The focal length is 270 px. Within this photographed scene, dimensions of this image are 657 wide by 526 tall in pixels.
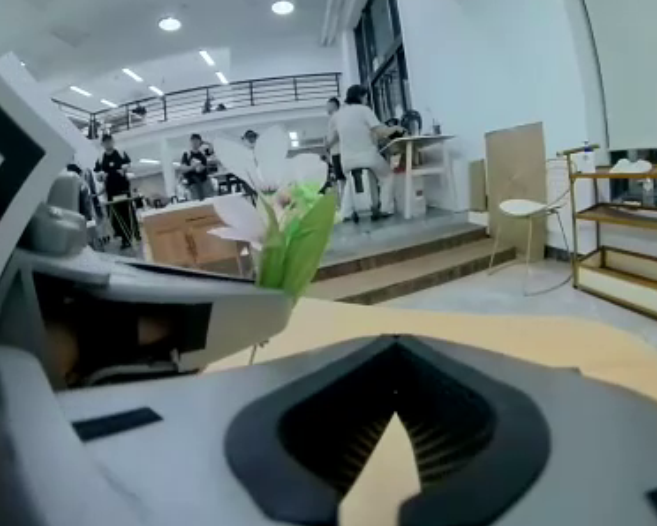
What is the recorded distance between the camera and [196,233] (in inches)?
65.73

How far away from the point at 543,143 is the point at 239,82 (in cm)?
546.1

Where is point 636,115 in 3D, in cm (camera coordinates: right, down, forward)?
(163.2, -71.9, 67.7)

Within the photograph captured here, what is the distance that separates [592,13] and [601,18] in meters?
0.08

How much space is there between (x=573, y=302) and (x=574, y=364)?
43.31 inches

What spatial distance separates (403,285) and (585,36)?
196.0cm

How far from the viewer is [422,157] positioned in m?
2.80

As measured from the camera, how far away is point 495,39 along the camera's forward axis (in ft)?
4.24

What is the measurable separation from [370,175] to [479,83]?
135.1 centimetres

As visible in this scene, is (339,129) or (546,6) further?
(339,129)

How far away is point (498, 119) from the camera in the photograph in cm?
159.0

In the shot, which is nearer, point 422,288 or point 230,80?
point 422,288

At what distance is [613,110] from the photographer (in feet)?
2.63

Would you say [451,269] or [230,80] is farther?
[230,80]

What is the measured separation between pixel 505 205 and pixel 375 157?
1442 millimetres

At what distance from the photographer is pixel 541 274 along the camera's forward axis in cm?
135.0

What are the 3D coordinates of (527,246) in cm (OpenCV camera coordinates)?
(140.2, -6.4, 157.5)

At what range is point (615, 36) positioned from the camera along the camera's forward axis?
56.9 centimetres

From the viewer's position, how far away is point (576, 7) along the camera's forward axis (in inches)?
25.92

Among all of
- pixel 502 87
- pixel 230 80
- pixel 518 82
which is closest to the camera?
pixel 518 82

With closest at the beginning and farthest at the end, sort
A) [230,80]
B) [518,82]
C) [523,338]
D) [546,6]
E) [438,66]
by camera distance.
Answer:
[523,338]
[546,6]
[518,82]
[438,66]
[230,80]

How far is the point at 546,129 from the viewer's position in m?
1.19

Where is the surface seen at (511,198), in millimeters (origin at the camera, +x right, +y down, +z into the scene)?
(1380, -450, 1673)
